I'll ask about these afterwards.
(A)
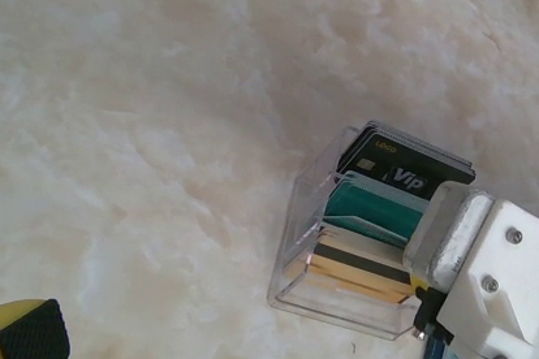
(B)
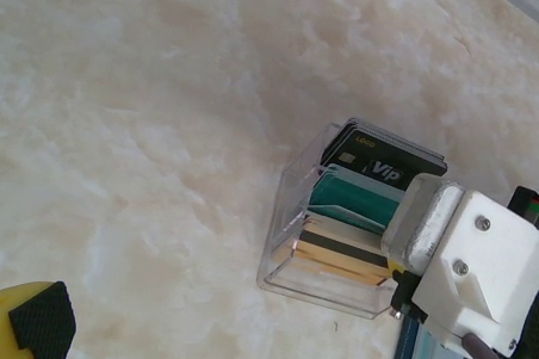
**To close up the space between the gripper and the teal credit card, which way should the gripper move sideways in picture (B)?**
Right.

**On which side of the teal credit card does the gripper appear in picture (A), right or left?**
Left.

